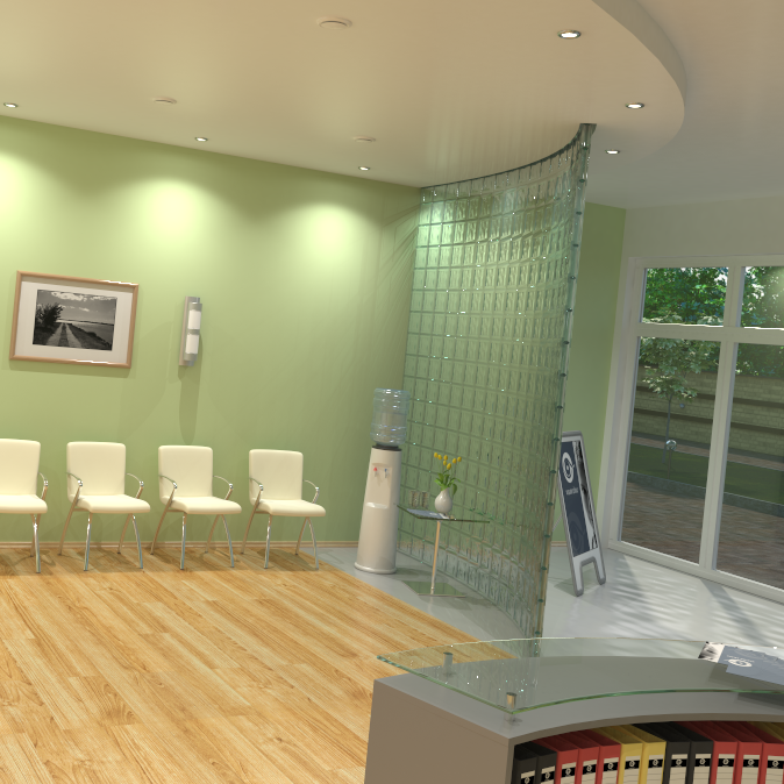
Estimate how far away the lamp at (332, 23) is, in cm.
478.3
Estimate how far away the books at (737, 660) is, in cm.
281.0
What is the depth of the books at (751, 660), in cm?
279.9
